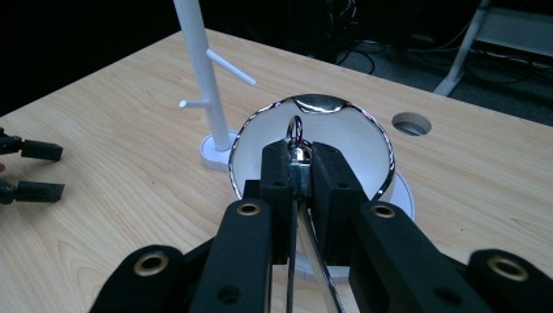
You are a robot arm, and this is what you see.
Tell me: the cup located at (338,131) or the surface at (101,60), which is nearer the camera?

The cup located at (338,131).

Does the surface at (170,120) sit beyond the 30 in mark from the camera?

No

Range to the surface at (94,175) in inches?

Approximately 14.1 in.

